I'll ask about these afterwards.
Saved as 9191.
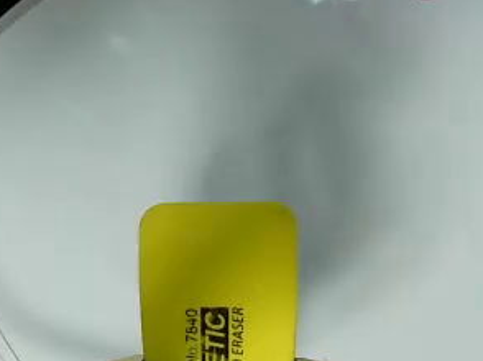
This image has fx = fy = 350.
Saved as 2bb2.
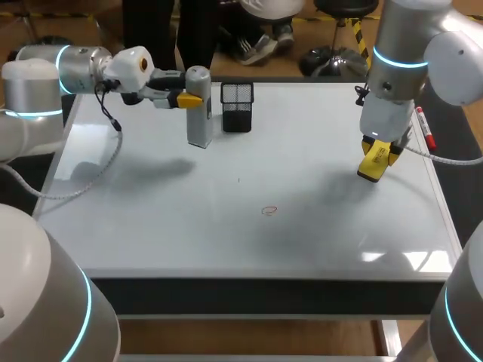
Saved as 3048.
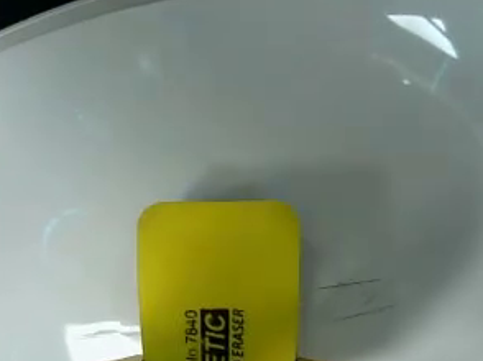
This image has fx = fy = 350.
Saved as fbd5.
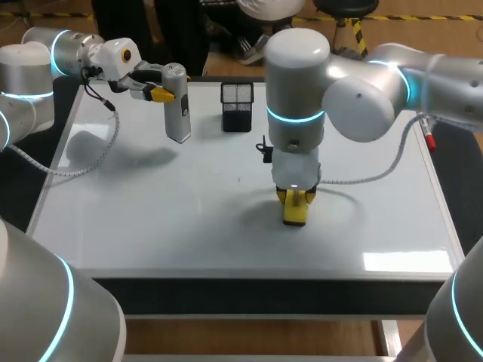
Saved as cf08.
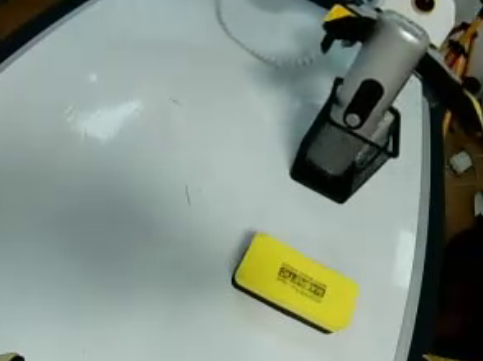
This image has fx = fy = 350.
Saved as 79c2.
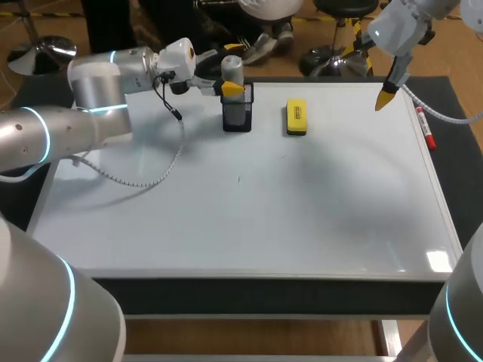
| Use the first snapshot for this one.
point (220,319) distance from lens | 3.4 inches. |
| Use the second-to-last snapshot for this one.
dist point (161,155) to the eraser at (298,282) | 7.2 inches. |
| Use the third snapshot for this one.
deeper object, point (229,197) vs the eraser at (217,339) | Point (229,197). |
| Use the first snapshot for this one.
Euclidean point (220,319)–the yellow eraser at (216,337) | 0.2 inches. |
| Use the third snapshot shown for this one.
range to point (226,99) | 5.4 inches. |
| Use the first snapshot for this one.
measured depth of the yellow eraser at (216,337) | 3.4 inches. |
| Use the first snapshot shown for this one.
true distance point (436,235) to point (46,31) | 10.7 inches. |
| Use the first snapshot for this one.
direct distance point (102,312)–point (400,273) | 6.5 inches. |
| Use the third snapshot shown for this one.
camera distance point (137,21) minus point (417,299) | 0.9 inches. |
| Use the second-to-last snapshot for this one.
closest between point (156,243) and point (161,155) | Point (156,243). |
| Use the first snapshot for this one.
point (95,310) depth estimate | 6.6 inches. |
